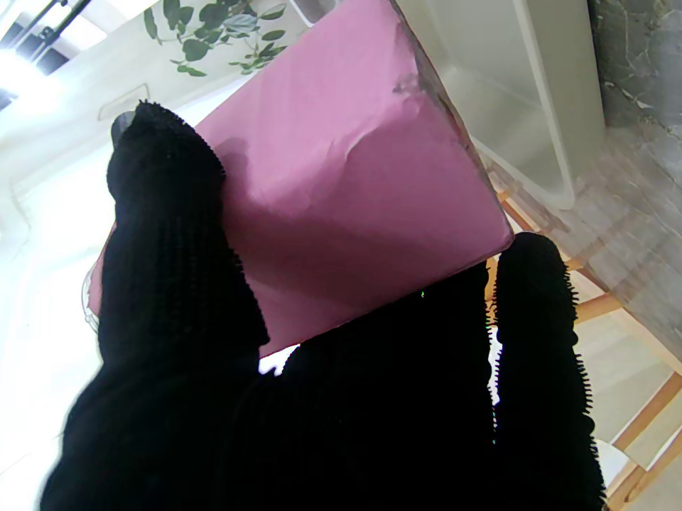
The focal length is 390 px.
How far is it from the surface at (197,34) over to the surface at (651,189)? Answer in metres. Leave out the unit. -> 1.022
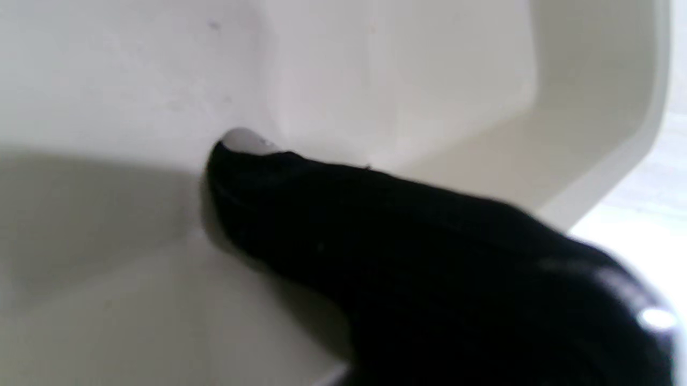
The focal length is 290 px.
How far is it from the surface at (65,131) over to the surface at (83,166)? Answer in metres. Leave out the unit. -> 0.012
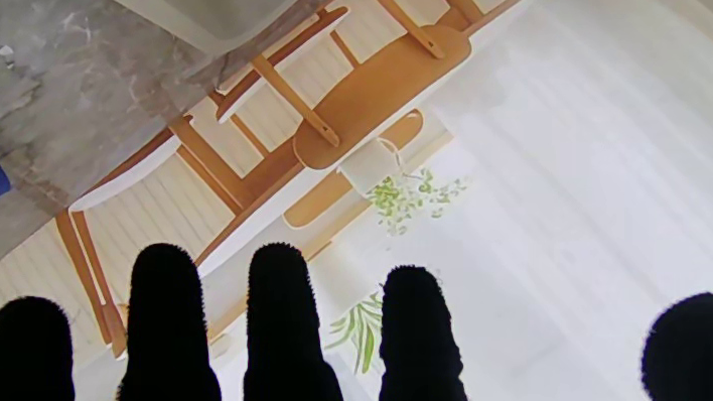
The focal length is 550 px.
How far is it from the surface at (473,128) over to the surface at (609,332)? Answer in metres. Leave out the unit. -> 0.190
